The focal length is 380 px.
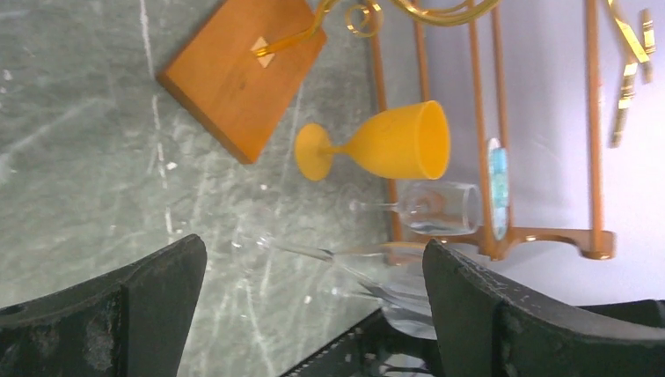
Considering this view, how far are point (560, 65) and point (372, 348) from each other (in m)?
0.601

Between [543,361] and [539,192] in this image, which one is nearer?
[543,361]

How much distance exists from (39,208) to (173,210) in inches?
4.01

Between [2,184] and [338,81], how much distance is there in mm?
401

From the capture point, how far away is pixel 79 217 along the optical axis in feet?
0.925

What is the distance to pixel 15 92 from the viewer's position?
253 mm

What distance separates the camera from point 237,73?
37.8 cm

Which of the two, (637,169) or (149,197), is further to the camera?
(637,169)

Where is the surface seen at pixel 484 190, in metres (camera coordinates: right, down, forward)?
(0.229, 0.003, 0.575)

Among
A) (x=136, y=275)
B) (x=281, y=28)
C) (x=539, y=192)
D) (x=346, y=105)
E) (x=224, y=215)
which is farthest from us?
(x=539, y=192)

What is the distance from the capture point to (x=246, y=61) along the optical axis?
386mm

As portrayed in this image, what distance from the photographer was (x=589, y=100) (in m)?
0.500

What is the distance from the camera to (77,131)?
0.282 m

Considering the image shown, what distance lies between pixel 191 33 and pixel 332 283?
1.147 ft

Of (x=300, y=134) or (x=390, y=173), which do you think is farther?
(x=300, y=134)

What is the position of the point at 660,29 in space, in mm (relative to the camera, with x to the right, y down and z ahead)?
(525, -254, 612)

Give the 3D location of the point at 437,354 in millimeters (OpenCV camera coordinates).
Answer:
(157, 247, 562)

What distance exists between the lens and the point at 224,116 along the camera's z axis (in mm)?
364

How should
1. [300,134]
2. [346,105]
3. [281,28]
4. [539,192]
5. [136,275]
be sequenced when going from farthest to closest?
[539,192], [346,105], [300,134], [281,28], [136,275]

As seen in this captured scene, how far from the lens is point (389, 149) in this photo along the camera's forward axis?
0.385m

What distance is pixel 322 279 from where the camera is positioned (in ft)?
1.659

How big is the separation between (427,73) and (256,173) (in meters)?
0.450

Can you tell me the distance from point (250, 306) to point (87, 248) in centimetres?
17.8
